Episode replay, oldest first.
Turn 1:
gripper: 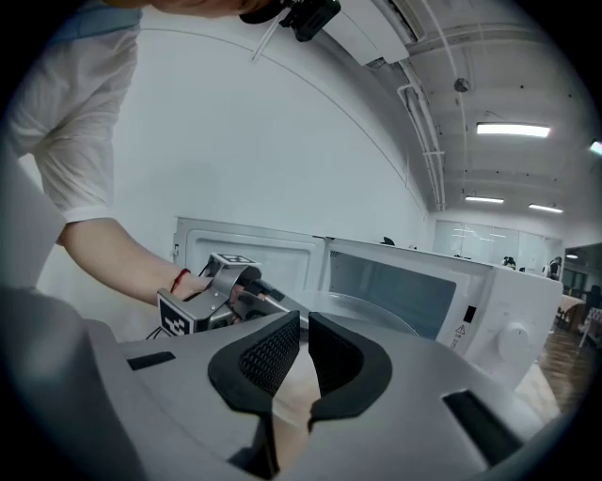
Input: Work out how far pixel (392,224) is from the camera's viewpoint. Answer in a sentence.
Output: I'd estimate 177 centimetres.
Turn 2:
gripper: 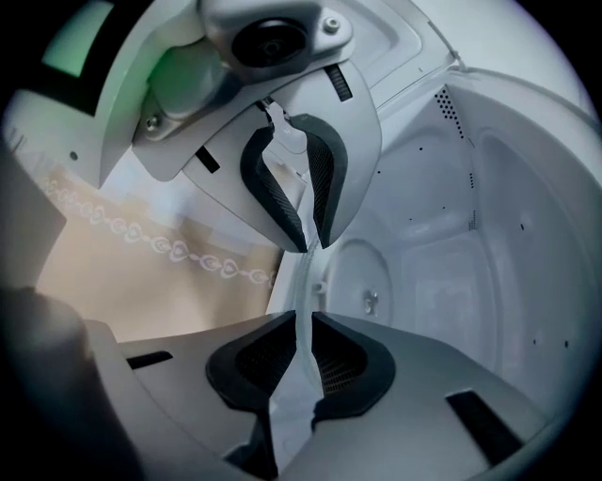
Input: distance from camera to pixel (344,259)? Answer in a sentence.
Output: The camera is 18 centimetres from pixel (344,259).
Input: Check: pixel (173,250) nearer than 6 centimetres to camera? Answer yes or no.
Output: No.
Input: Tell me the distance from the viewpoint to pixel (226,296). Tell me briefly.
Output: 12 centimetres, roughly.
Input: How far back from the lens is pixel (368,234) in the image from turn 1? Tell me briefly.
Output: Estimated at 139 centimetres.
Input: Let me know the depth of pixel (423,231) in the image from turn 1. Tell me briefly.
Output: Somewhere near 336 centimetres.
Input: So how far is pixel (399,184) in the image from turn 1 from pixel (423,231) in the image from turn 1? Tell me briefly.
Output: About 263 centimetres.
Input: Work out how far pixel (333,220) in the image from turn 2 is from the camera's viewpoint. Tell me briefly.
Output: Maybe 11 centimetres.
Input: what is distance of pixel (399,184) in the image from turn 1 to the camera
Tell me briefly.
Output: 181 centimetres from the camera.
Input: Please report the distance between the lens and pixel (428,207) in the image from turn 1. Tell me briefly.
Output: Maybe 344 centimetres.
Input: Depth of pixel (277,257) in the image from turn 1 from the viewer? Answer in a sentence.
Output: Its depth is about 33 centimetres.
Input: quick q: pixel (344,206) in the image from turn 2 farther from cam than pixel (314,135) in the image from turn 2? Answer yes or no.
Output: Yes.
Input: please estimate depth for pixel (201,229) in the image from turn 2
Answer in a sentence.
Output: The depth is 12 centimetres.
